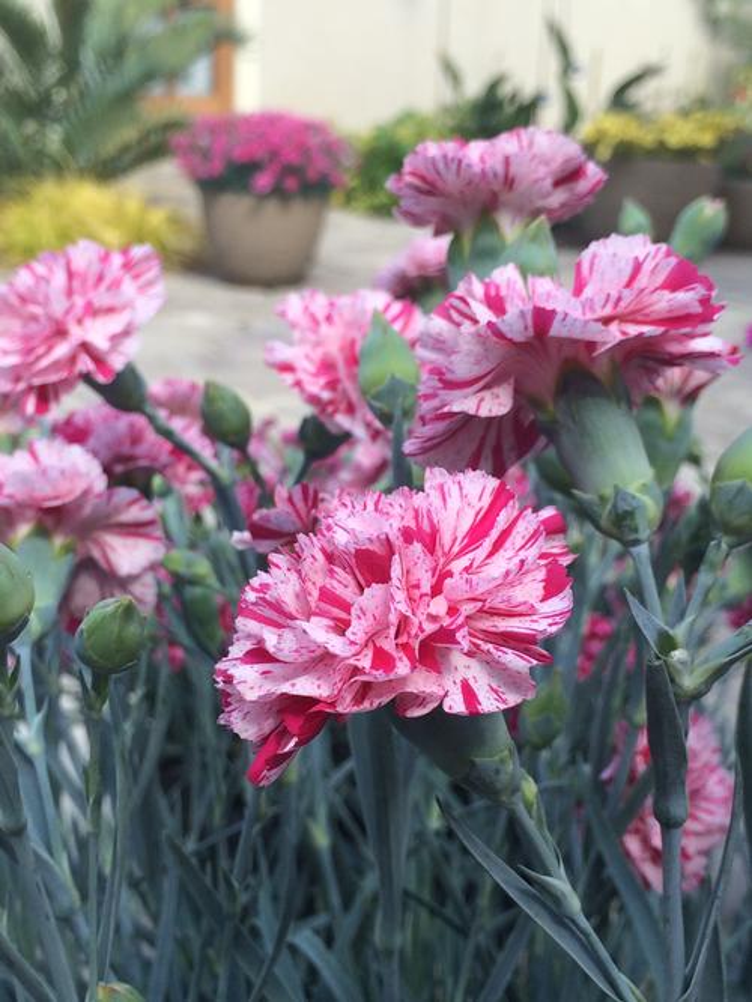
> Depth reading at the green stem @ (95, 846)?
approx. 36.9 centimetres
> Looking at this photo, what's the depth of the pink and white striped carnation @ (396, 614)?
approx. 32.4 centimetres
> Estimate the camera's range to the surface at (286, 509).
approx. 39.8 centimetres
